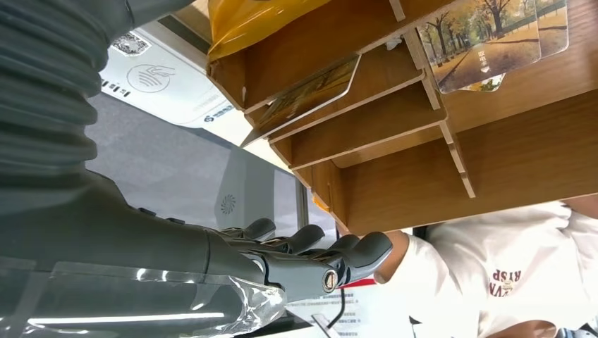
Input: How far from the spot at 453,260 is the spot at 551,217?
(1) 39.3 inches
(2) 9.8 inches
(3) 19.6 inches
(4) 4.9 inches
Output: (2)
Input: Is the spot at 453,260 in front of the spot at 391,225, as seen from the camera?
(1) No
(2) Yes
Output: (1)
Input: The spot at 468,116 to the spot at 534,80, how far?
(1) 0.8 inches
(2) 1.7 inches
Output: (2)
